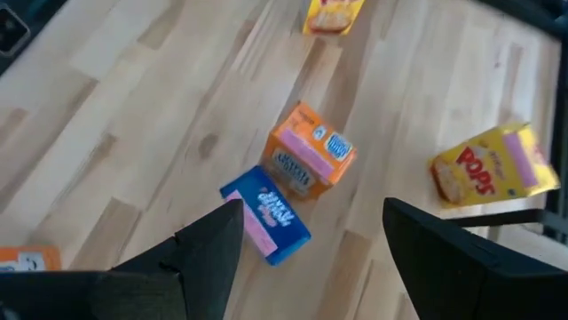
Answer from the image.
Input: Grasp planning: width of the yellow cereal box at (495, 169)? Roughly is fine.
Output: 74 mm.
Input: closer to camera: the yellow cereal box at (495, 169) or the blue cereal box at (275, 228)?
Output: The blue cereal box.
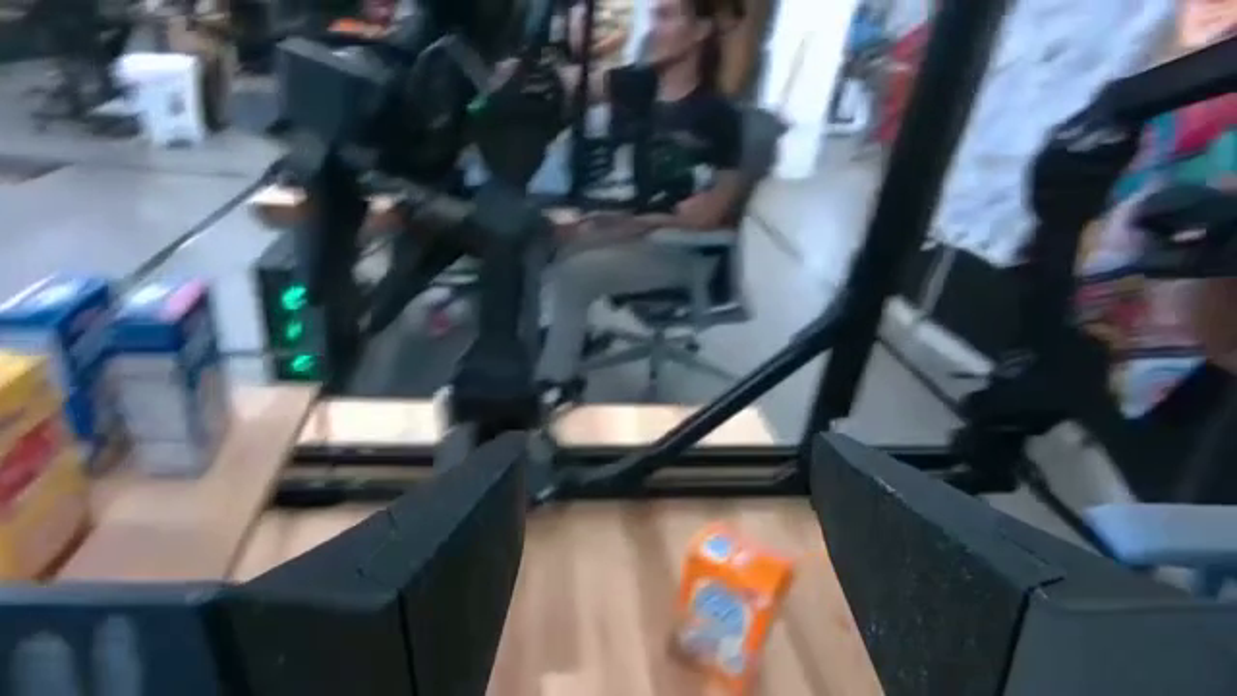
Input: closer to camera: the blue cereal box at (165, 339) or the orange box at (737, 577)?
Output: The blue cereal box.
